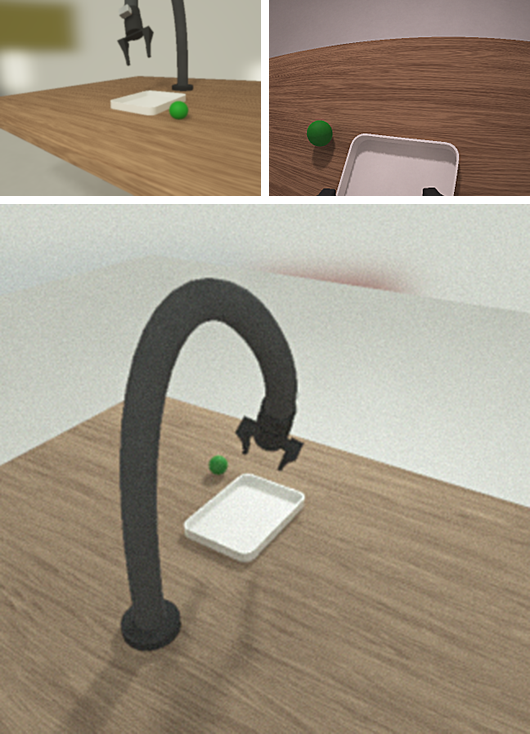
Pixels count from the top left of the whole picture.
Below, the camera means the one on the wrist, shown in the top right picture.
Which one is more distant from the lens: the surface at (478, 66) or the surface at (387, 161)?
the surface at (478, 66)

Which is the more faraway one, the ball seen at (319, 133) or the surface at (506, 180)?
the ball seen at (319, 133)

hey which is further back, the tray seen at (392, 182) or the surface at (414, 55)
the surface at (414, 55)

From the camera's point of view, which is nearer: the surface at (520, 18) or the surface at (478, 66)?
the surface at (478, 66)

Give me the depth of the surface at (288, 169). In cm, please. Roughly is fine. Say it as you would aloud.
thirty-one centimetres

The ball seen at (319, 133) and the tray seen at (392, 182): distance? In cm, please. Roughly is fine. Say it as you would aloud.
thirteen centimetres

